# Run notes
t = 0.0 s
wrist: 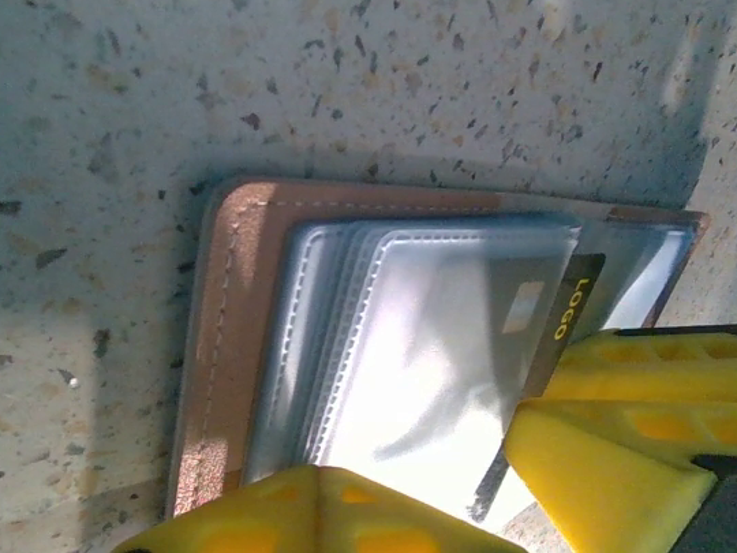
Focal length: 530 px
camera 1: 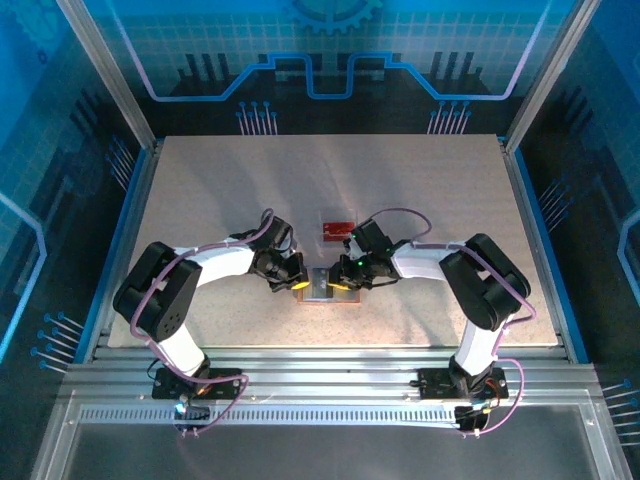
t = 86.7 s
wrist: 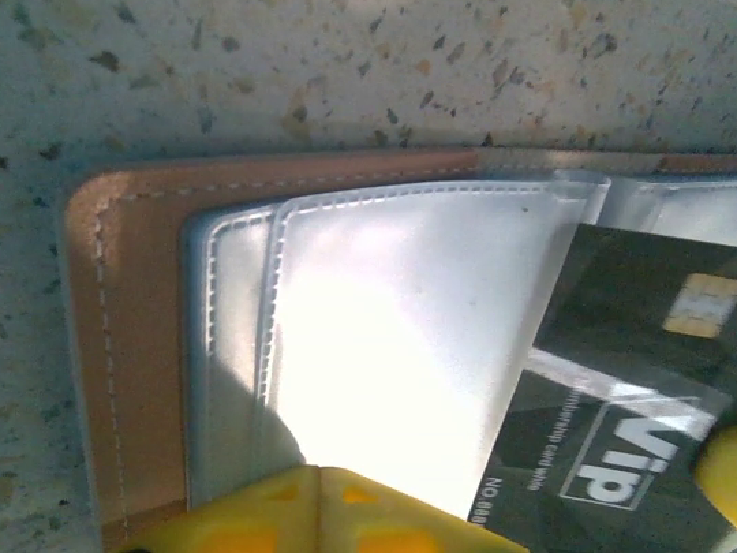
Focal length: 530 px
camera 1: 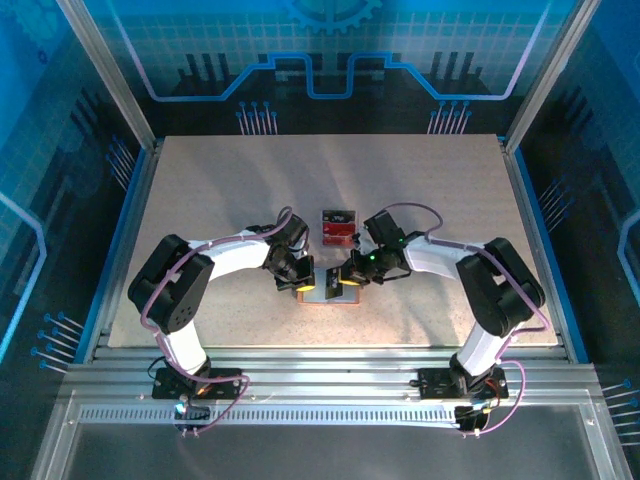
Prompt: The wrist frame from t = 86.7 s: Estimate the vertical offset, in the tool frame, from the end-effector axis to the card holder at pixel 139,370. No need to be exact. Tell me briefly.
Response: Estimate: 35 mm up.

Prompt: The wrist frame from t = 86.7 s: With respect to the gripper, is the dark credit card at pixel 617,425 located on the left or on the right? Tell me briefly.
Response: Right, as far as I can tell.

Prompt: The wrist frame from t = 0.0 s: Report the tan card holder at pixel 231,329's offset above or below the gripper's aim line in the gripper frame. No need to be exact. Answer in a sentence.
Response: Moving 35 mm up aligns it.

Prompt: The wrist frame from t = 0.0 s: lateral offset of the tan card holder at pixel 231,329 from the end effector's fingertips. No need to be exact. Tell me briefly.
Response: Around 12 mm left.

